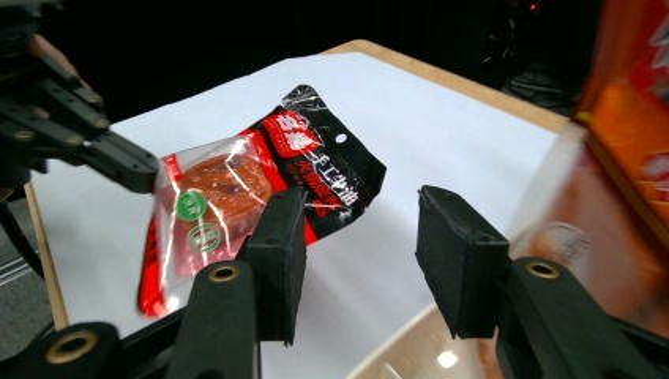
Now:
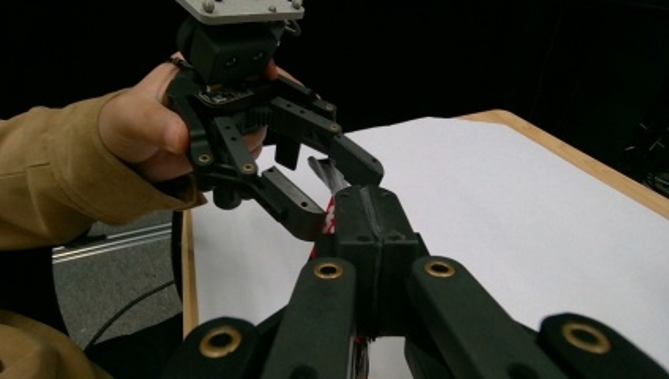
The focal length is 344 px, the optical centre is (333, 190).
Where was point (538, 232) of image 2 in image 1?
[391, 141]
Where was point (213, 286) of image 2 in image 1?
[77, 275]
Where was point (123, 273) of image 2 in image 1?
[16, 310]
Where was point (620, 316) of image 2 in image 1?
[455, 191]
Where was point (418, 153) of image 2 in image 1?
[280, 96]
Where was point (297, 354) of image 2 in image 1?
on the gripper
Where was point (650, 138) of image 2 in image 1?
[501, 47]
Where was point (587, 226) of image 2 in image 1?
[430, 126]
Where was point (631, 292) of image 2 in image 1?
[463, 170]
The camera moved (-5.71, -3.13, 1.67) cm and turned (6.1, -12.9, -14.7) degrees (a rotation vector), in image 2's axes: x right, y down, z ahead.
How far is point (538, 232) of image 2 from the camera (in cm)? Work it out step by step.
Same point in image 1: (391, 141)
Lens distortion: small
Corrected for the turn = (391, 141) rotated by (-6.1, 12.9, 14.7) degrees = (480, 203)
Disparity in x = 480 - 538 = -58 px
Pixels from centre = 480 - 333 = 147 px
Depth = (focal length * move right - pixels from centre * move ahead) / disparity = (344 * (-5.71) - 147 * 1.67) / (-58) = (-1964.24 - 245.49) / (-58) = -2209.73 / (-58) = 38.1 cm
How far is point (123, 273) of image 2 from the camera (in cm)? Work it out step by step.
Same point in image 1: (16, 310)
Lens distortion: small
Corrected for the turn = (16, 310) rotated by (-6.1, 12.9, 14.7) degrees = (109, 264)
Disparity in x = 109 - 123 = -14 px
Pixels from centre = 109 - 333 = -224 px
Depth = (focal length * move right - pixels from centre * move ahead) / disparity = (344 * (-5.71) - (-224) * 1.67) / (-14) = (-1964.24 - (-374.08)) / (-14) = -1590.16 / (-14) = 113.6 cm
